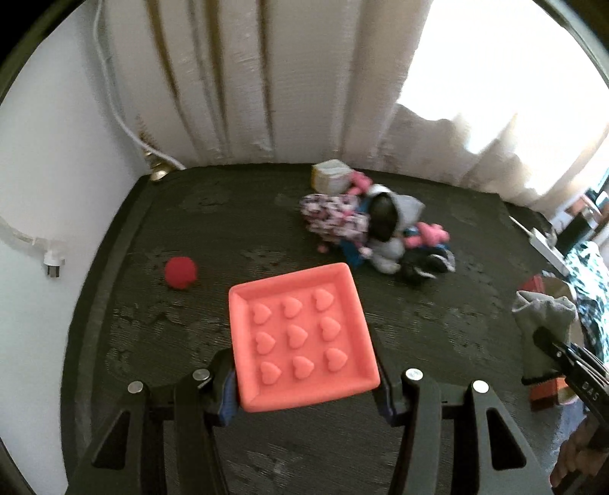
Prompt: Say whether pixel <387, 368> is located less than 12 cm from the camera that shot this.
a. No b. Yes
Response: b. Yes

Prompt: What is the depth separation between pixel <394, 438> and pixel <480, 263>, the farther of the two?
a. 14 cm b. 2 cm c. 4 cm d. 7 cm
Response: a. 14 cm

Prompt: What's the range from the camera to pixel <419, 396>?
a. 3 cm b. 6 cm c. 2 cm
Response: b. 6 cm

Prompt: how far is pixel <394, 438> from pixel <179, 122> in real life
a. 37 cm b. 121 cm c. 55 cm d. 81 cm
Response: c. 55 cm

